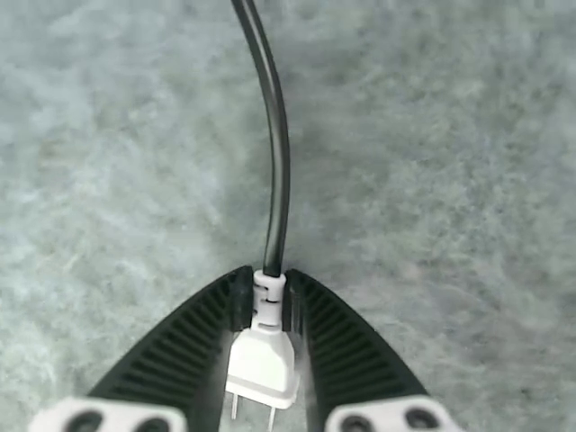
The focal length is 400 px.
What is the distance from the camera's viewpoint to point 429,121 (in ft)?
0.366

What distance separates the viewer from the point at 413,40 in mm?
107

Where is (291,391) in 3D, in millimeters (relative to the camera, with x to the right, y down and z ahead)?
(-2, 53, 122)

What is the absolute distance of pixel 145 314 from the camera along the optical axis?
0.428 feet

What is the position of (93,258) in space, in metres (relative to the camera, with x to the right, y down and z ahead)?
(-0.063, 0.013, 0.126)

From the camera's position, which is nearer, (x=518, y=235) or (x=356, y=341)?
(x=356, y=341)

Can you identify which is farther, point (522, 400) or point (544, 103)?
point (522, 400)

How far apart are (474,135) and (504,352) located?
0.069 metres

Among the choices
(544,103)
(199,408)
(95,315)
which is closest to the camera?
(199,408)

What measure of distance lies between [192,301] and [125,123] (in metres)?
0.054

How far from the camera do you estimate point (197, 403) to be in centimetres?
7.9

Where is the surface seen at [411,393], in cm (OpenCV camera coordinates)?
(2.2, 3.5, 8.0)

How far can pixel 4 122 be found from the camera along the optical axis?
11.7cm

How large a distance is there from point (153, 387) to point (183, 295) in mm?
50

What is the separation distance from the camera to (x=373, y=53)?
0.108 meters

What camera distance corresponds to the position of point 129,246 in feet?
0.410

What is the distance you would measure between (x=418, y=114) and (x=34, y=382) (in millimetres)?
151

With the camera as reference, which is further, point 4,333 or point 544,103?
point 4,333

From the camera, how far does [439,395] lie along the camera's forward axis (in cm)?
13.2

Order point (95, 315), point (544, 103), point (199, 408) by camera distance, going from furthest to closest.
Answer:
1. point (95, 315)
2. point (544, 103)
3. point (199, 408)

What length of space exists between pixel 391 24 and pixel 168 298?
0.337 ft

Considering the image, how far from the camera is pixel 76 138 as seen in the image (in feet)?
0.386

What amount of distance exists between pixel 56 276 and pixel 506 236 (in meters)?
0.138
